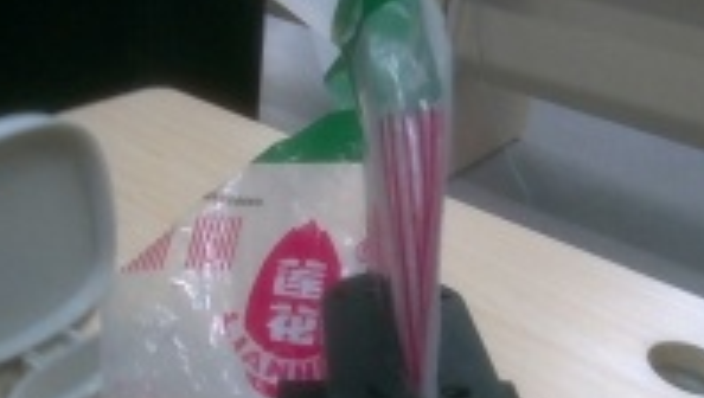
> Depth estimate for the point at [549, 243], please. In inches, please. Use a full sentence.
From the lens, the point at [549, 243] is about 22.4 inches away.
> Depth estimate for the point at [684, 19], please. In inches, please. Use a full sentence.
From the lens, the point at [684, 19] is about 62.8 inches away.
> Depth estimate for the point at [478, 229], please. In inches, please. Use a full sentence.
From the lens, the point at [478, 229] is about 22.8 inches away.
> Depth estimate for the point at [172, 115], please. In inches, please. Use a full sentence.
From the lens, the point at [172, 115] is about 27.8 inches away.
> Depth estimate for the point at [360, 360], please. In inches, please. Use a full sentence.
From the lens, the point at [360, 360] is about 3.4 inches away.
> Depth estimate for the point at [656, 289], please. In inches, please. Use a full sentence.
From the lens, the point at [656, 289] is about 20.8 inches away.
